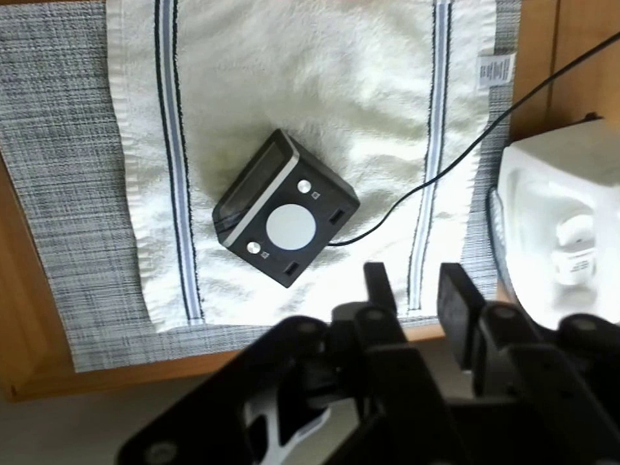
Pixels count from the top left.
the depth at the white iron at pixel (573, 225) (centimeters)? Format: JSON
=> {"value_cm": 41.2}
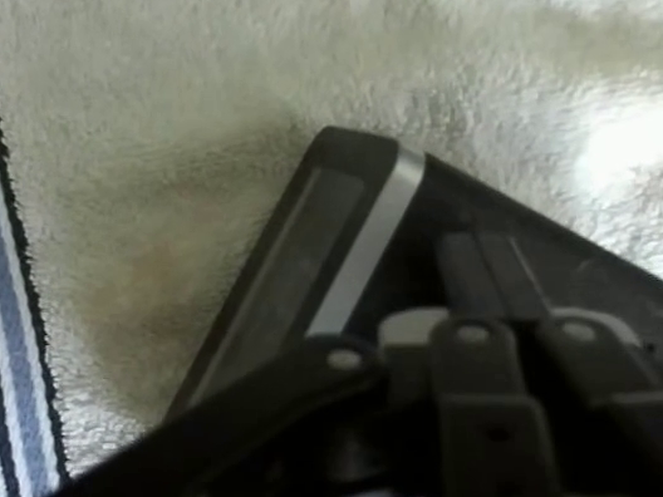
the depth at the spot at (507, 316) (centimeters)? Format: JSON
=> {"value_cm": 13.8}
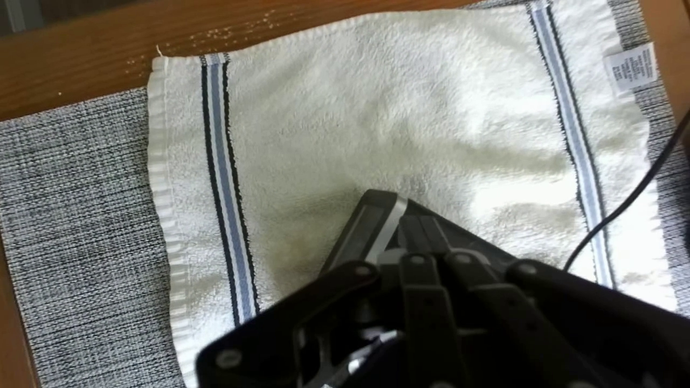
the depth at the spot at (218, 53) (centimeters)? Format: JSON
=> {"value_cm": 25.8}
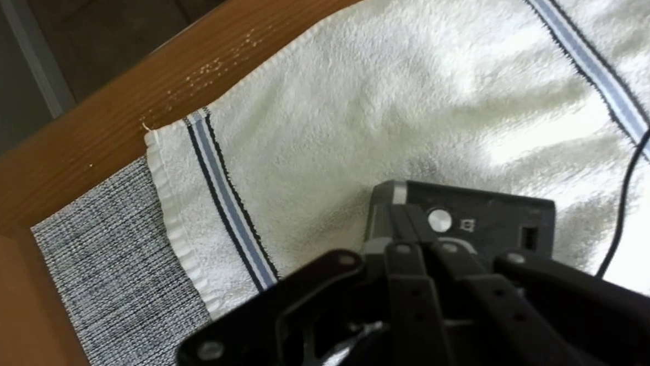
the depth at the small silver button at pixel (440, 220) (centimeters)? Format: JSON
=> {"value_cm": 18.8}
